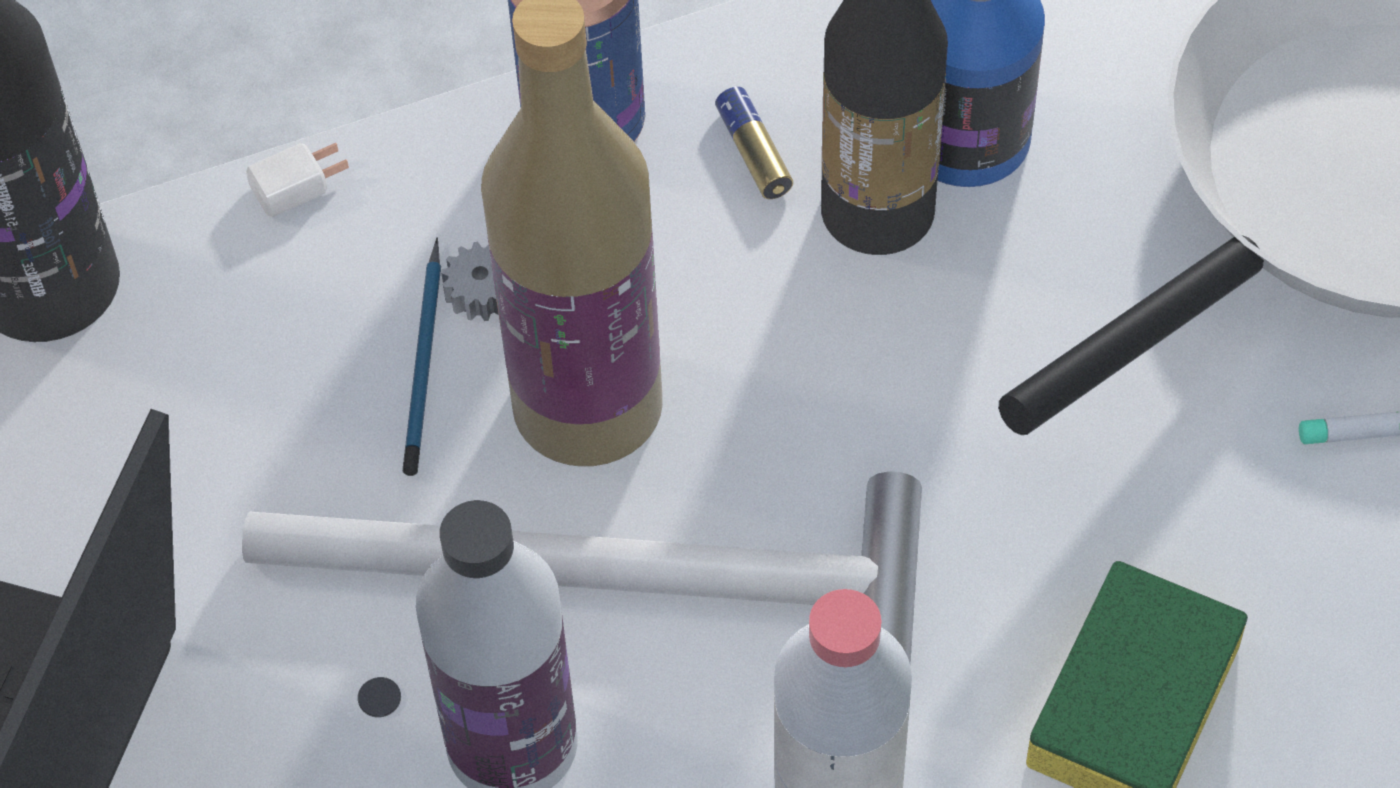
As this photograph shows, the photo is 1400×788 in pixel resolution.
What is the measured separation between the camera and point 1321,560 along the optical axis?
1.439 meters

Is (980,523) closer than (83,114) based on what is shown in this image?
Yes

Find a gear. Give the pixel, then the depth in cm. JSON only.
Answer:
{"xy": [470, 282], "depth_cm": 152.0}

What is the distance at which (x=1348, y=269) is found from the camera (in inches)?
60.04

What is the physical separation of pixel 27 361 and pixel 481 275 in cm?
23.5

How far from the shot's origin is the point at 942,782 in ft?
4.530

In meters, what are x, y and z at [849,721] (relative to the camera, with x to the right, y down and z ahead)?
(0.063, 0.139, 1.259)

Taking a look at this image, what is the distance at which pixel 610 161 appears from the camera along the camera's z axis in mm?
1308

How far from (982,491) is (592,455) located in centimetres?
19.3

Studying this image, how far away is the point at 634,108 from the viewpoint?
1.557 m

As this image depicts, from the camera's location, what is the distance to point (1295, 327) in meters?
1.511

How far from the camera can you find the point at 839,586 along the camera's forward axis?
1412mm

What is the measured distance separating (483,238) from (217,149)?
1.134 m

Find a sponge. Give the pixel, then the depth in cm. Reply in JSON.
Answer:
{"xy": [1136, 684], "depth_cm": 137.0}

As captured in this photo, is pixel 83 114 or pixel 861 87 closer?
pixel 861 87

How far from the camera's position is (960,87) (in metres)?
1.494

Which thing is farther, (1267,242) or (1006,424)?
(1267,242)

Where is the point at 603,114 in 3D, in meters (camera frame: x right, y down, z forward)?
(-0.042, -0.123, 1.308)

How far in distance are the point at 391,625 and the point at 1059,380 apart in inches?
13.43
